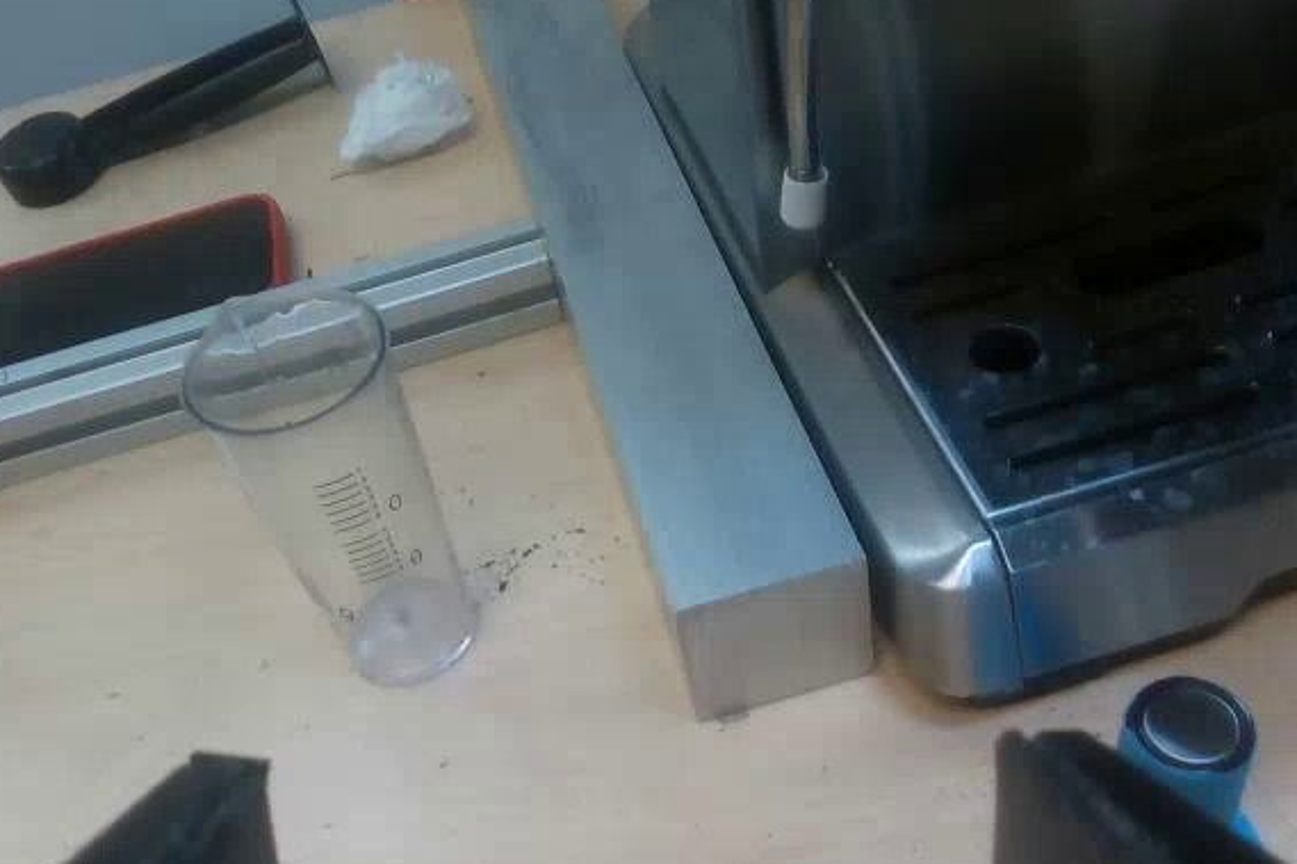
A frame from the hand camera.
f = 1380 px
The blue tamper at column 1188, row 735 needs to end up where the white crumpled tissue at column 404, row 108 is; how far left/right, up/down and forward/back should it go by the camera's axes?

Left by 20.0 centimeters / up by 22.2 centimeters / forward by 31.0 centimeters

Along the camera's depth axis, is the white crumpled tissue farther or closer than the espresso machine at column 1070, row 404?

Farther

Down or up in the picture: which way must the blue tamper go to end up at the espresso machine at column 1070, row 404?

Up

